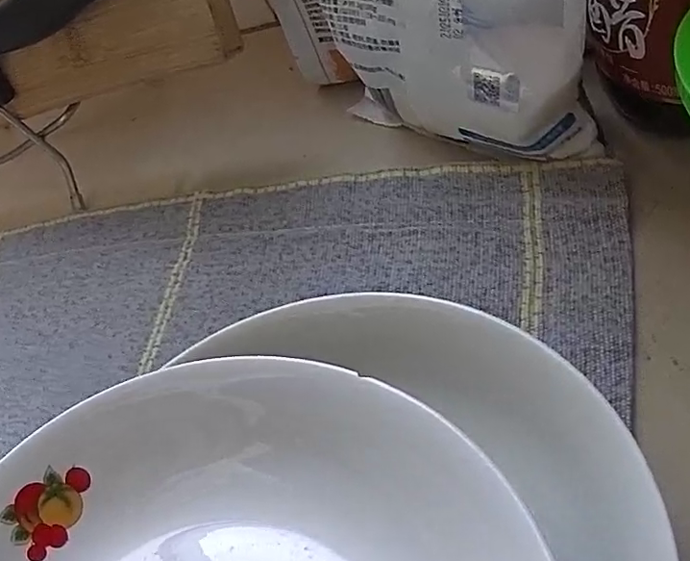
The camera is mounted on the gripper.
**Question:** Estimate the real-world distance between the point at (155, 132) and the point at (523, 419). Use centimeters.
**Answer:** 28 centimeters

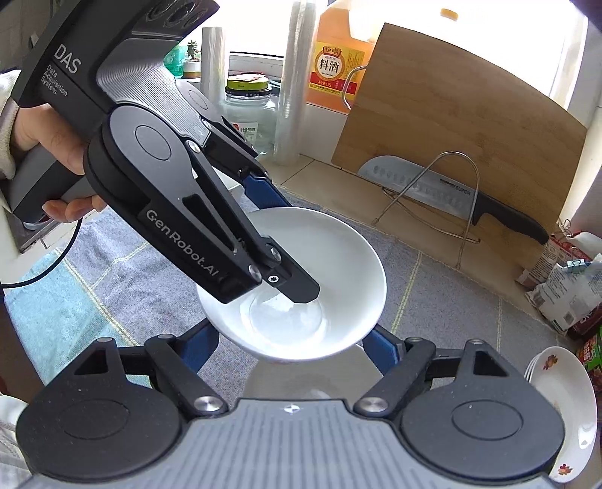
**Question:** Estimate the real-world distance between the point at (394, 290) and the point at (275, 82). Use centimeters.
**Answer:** 48 centimeters

